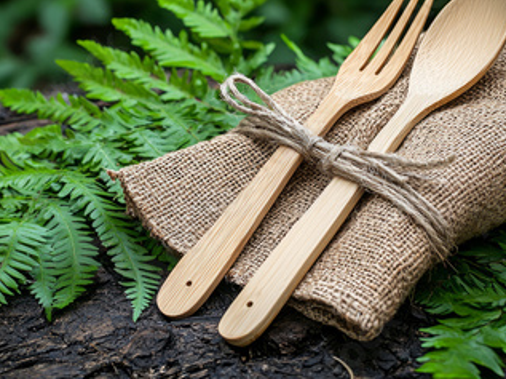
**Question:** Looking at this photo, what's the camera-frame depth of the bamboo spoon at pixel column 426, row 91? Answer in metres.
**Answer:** Somewhere near 0.323 metres.

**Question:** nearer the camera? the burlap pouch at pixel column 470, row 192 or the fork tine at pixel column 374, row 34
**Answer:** The burlap pouch is in front.

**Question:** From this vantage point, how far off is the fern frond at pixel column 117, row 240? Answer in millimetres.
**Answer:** Roughly 311 millimetres from the viewpoint.

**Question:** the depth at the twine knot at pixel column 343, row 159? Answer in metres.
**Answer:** I'd estimate 0.296 metres.

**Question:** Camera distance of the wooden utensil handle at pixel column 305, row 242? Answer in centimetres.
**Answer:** The wooden utensil handle at pixel column 305, row 242 sits about 27.9 centimetres away.

